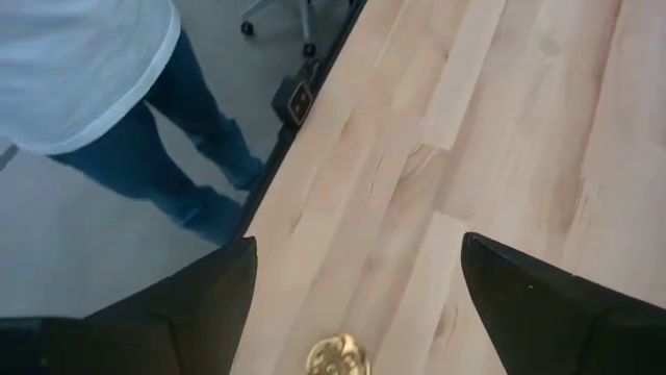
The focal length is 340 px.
The vector from the person seen at 94,84 to point 112,335 has a length of 670 mm.
Point 190,325 and point 214,168 sit about 1312 mm from each other.
The camera is separated from point 552,195 by 370 mm.
The distance between the camera and the person seen at 94,84 comes out to 566 mm.
